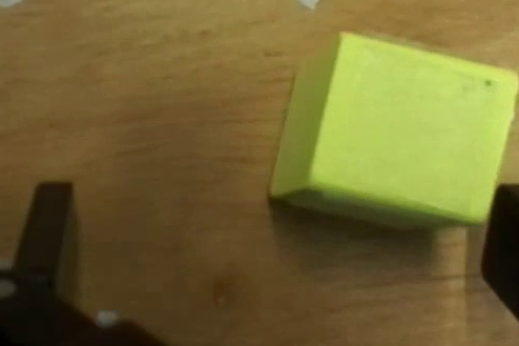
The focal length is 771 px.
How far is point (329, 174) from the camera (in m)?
0.148
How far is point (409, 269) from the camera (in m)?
0.177
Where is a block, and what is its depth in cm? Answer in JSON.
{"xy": [409, 134], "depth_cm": 14.9}
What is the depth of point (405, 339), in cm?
17.8
